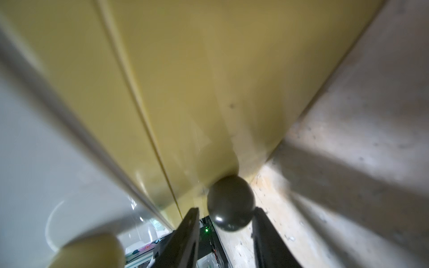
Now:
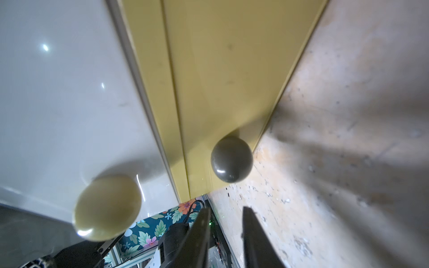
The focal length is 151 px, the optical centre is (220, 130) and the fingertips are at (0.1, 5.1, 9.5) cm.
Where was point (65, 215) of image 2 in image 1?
out of view
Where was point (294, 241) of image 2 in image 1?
out of view
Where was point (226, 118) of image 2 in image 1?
[223, 161]
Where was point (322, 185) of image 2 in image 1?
[336, 240]
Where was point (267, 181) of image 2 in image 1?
[268, 211]
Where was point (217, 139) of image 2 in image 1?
[213, 179]
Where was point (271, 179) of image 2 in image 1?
[273, 211]
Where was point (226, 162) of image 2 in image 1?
[225, 210]
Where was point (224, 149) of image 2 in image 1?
[221, 196]
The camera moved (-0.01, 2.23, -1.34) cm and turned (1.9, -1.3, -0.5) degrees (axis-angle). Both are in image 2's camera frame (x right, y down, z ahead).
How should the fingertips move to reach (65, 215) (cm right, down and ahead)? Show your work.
Match in image 1: out of view, so can't triangulate
Depth by eye ≈ 9.0 cm
Right of the camera ≈ -9.3 cm
Down from the camera ≈ 4.7 cm
From the fingertips = (right, down, depth) - fingertips = (-9.3, 4.7, 9.0) - (0.1, 5.1, 9.5) = (-9.4, -0.4, -0.5) cm
Between the fingers? no
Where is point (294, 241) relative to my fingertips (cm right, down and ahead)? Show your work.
Match in image 1: out of view, so can't triangulate
Depth by eye ≈ 11.1 cm
Right of the camera ≈ 5.4 cm
Down from the camera ≈ 7.6 cm
From the fingertips = (right, down, depth) - fingertips = (5.4, 7.6, 11.1) - (0.1, 5.1, 9.5) = (5.3, 2.5, 1.6) cm
Between the fingers? no
